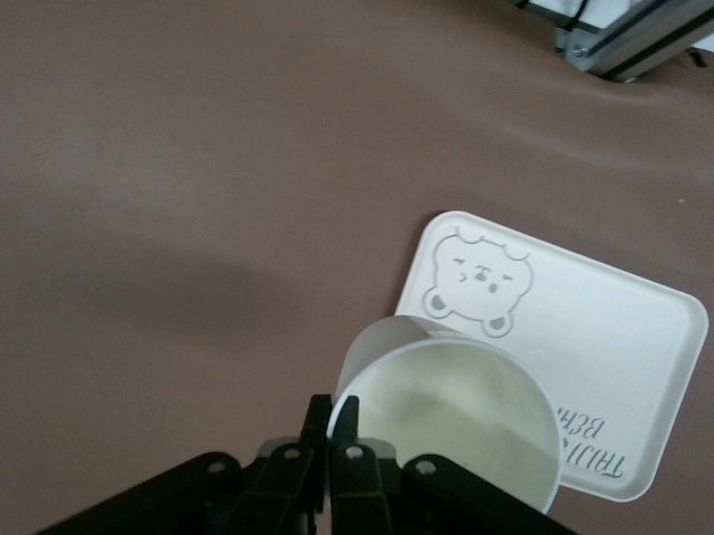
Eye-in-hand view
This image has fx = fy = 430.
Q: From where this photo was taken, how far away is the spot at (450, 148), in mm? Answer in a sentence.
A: From the lens, the spot at (450, 148) is about 410 millimeters away.
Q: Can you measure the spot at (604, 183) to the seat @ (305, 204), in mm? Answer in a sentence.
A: I don't see the seat anywhere in the frame.
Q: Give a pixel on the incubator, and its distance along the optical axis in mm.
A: I don't see the incubator anywhere in the frame.
